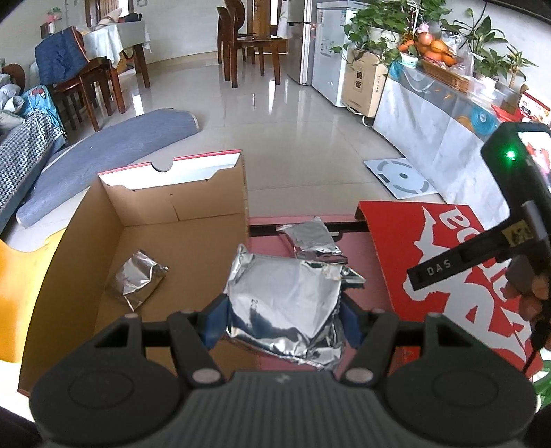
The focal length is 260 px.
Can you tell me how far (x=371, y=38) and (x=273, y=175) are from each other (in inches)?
37.34

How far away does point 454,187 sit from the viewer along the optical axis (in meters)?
0.807

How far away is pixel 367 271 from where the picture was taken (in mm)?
348

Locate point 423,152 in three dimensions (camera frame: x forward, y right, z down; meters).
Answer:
(0.966, 0.639, -0.321)

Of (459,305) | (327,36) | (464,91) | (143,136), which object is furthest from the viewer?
(327,36)

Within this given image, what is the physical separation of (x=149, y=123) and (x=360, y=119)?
3.933 ft

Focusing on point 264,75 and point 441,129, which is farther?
point 264,75

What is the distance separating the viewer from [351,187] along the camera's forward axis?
93.0 cm

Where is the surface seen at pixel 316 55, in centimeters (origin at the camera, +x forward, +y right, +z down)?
(166.4, 30.1, -130.0)

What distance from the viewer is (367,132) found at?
1294 mm

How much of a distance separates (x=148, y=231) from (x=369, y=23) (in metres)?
1.373

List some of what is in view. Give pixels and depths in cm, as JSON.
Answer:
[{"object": "cardboard box", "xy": [151, 225], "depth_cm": 40.8}]

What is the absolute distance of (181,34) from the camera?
2.850 m

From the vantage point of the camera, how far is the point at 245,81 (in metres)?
2.050

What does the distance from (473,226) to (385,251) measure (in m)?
0.204

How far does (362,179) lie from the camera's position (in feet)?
3.175

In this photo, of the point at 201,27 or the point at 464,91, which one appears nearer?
the point at 464,91

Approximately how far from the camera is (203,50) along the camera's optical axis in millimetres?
3101
